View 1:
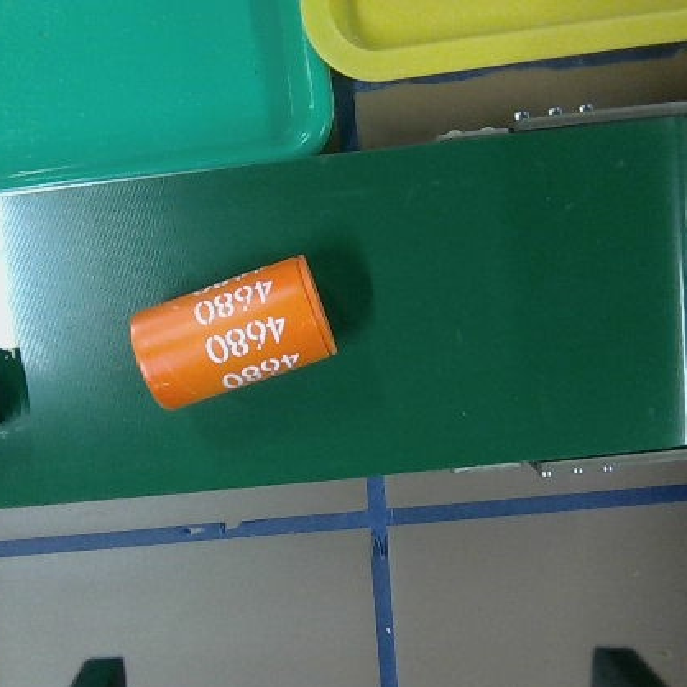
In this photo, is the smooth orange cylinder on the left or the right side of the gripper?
Left.
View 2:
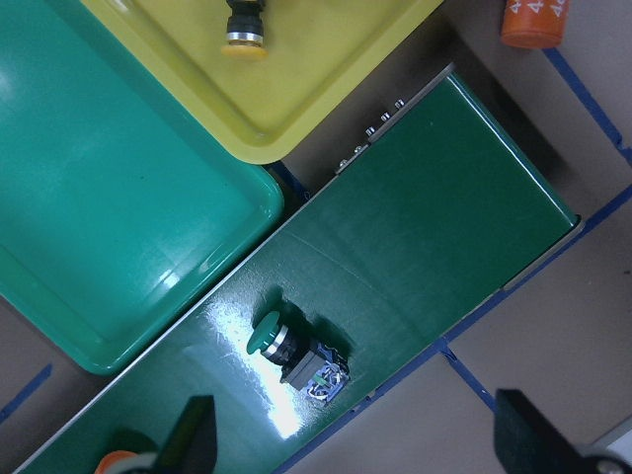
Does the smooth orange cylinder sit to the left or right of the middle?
Right.
